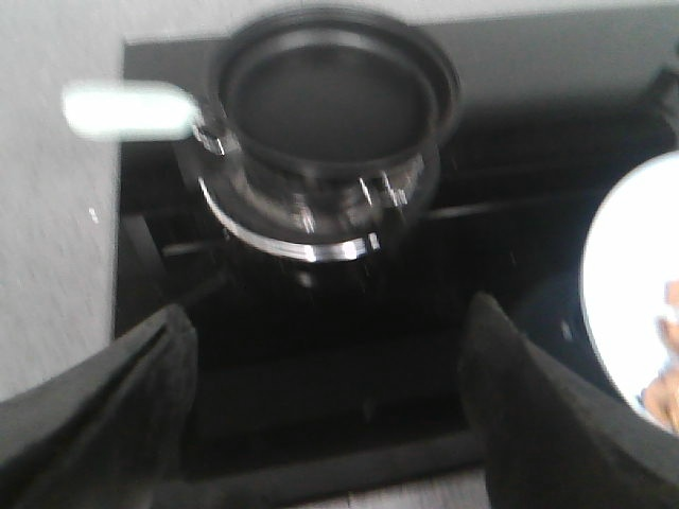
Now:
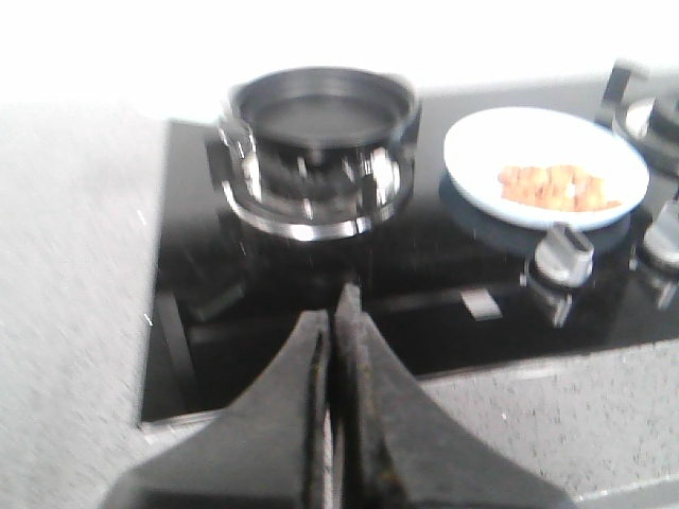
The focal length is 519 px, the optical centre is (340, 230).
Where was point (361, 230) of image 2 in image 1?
[377, 248]
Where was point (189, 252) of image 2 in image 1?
[158, 280]
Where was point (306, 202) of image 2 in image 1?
[306, 210]
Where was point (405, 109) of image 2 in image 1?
[446, 98]
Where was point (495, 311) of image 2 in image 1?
hidden
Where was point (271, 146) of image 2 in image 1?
[264, 159]
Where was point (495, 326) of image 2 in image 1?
hidden
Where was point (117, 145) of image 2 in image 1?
[55, 84]
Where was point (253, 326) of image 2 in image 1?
[241, 406]
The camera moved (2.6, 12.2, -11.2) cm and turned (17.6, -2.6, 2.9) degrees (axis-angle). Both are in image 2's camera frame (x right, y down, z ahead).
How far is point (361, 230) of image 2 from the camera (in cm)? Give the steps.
Same point in image 1: (377, 248)
Lens distortion: small
Corrected for the turn = (377, 248) rotated by (-17.6, 2.6, -2.9) degrees = (409, 412)
Disparity in y = 412 - 230 = 182 px
Pixels from centre = 412 - 230 = 182 px
Depth = (focal length · move down - pixels from centre · move ahead) / disparity = (519 · 12.2 - 182 · (-11.2)) / 182 = (6331.8 - (-2038.4)) / 182 = 8370.2 / 182 = 46.0 cm
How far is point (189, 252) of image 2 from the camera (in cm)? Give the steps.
Same point in image 1: (158, 280)
Lens distortion: small
Corrected for the turn = (158, 280) rotated by (-17.6, 2.6, -2.9) degrees = (177, 459)
Disparity in y = 459 - 252 = 207 px
Pixels from centre = 459 - 230 = 229 px
Depth = (focal length · move down - pixels from centre · move ahead) / disparity = (519 · 12.2 - 229 · (-11.2)) / 207 = (6331.8 - (-2564.8)) / 207 = 8896.6 / 207 = 43.0 cm
